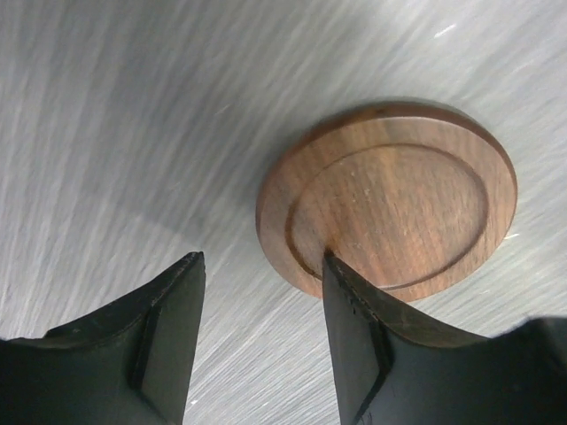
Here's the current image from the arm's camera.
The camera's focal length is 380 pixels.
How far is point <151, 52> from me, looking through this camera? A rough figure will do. About 4 in from the camera.
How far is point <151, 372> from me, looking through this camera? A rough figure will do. About 3 in from the camera.
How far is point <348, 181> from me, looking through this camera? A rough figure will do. About 5 in from the camera.
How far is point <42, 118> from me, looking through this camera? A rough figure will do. About 5 in from the camera.
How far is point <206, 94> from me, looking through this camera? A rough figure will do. About 4 in from the camera.
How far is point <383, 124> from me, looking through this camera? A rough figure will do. About 4 in from the camera.
